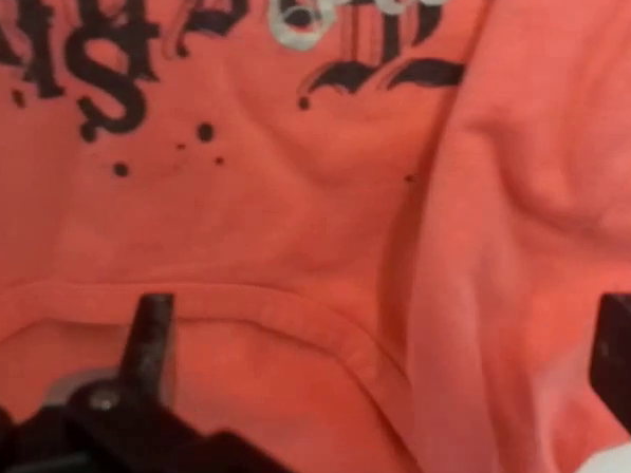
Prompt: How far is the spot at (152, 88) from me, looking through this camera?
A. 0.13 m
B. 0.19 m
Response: B.

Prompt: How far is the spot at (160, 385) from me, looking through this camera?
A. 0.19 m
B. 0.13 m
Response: B.

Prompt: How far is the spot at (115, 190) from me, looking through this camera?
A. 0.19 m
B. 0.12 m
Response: A.

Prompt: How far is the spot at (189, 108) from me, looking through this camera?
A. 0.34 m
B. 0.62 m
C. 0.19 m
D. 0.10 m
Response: C.

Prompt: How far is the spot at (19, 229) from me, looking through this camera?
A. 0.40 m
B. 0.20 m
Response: B.

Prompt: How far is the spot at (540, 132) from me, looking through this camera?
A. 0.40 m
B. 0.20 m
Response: B.

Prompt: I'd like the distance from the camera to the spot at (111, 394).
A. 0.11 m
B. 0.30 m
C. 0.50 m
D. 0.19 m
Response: A.

